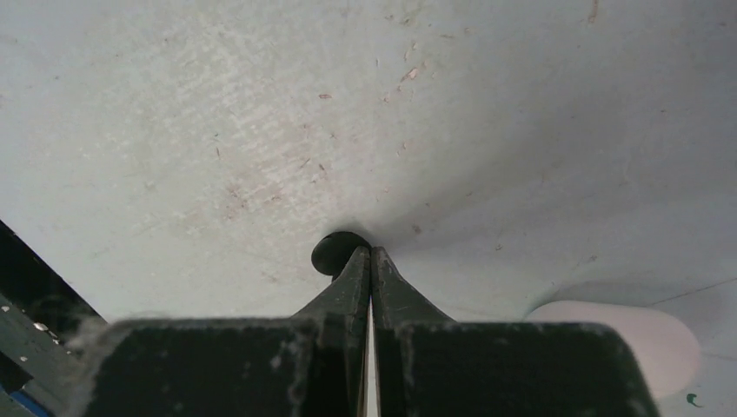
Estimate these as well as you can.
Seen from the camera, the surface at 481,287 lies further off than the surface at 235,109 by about 0.027 metres.
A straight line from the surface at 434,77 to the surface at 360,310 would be 0.077 metres long.
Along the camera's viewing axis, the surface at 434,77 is 0.120 metres out.
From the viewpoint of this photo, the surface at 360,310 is 0.086 metres away.
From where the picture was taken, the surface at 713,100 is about 0.116 metres away.
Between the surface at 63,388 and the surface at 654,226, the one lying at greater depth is the surface at 63,388.
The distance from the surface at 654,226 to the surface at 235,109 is 0.158 metres.
